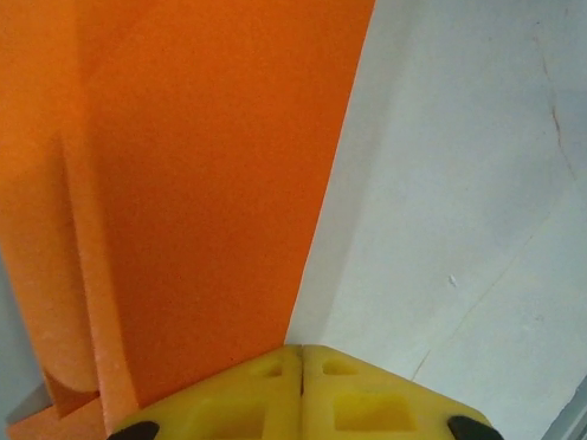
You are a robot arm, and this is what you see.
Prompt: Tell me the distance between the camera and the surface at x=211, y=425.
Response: About 0.073 m.

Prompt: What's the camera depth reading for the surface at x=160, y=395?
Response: About 0.079 m.

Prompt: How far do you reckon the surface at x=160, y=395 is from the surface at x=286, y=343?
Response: About 0.027 m.

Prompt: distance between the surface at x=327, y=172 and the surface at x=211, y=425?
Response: About 0.048 m.

